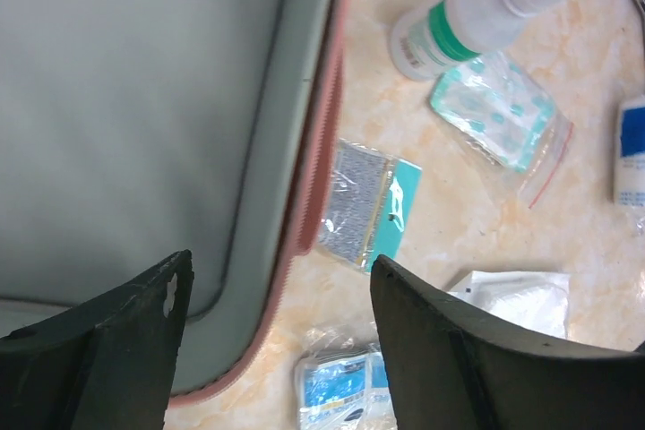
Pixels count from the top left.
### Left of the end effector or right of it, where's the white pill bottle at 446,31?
Right.

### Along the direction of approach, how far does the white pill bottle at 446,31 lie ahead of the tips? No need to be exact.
13 centimeters.

